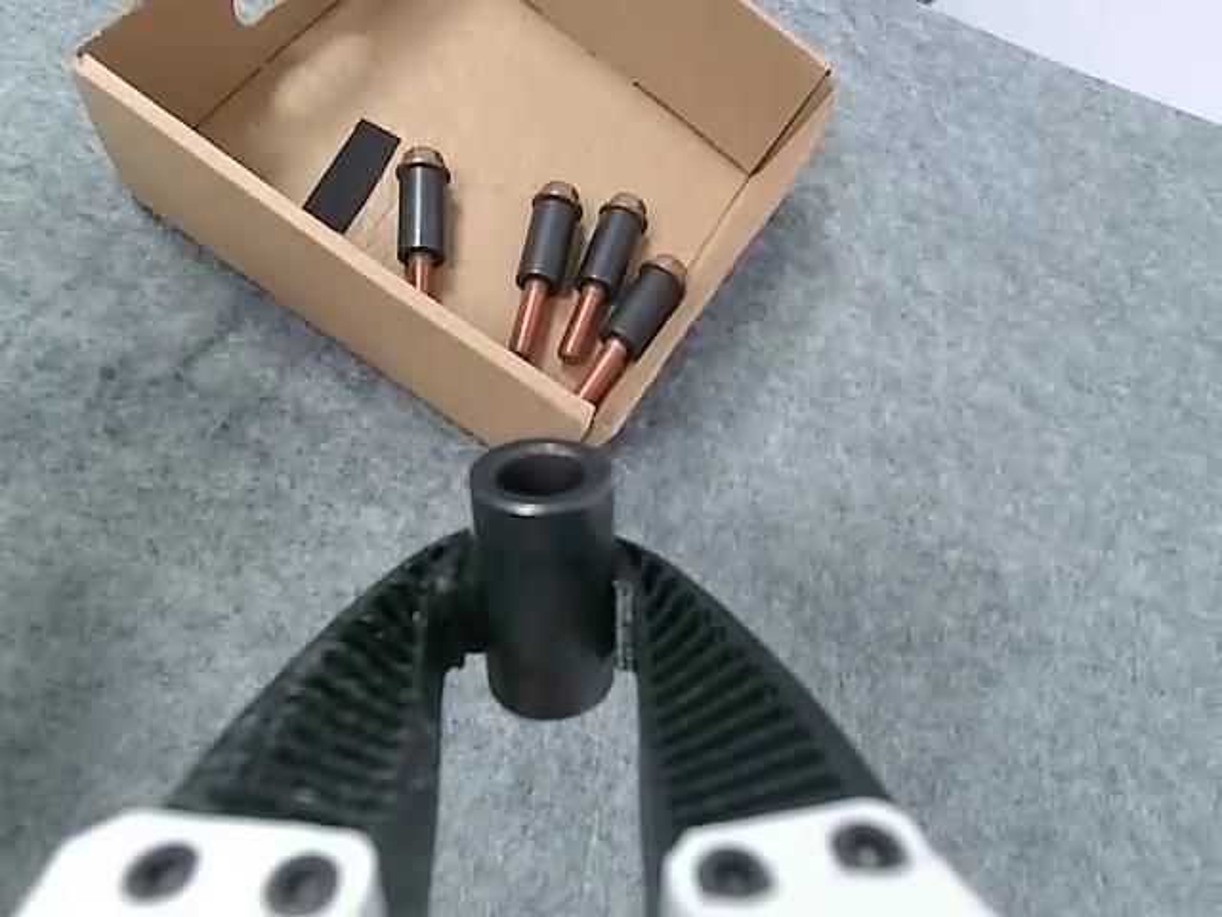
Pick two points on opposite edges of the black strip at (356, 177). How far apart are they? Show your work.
Real span ≈ 1.9 cm
Edges: (332, 161), (373, 189)
Apparent span = sqrt((373 - 332)^2 + (189 - 161)^2) = 50 px
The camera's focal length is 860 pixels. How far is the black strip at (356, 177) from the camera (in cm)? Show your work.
Depth = focal length * real span / apparent span = 860 * 1.9 / 50 = 32.7 cm
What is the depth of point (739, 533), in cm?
34.2
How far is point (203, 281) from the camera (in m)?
0.310
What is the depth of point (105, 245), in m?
0.307
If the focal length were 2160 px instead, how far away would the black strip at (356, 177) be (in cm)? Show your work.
Depth = focal length * real span / apparent span = 2160 * 1.9 / 50 = 82.1 cm
